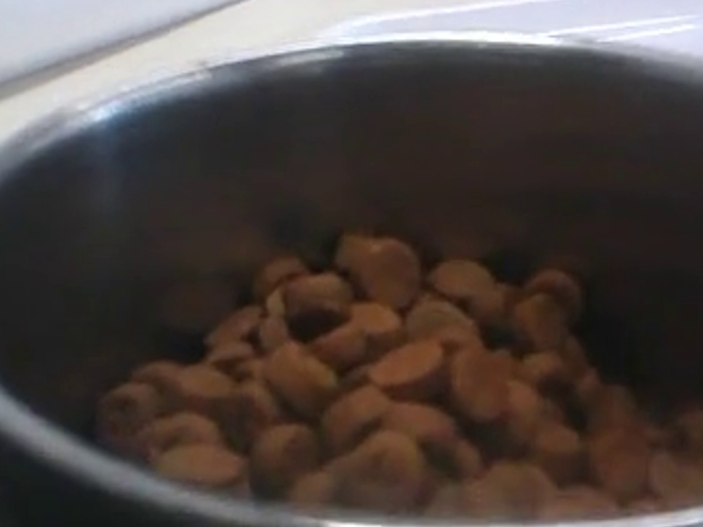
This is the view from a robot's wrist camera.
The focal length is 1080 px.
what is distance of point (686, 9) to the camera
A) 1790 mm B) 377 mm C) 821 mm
B
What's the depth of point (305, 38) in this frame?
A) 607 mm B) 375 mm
B
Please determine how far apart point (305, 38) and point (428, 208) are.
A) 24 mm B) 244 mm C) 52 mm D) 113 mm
B
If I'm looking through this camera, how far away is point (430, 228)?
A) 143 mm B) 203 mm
A
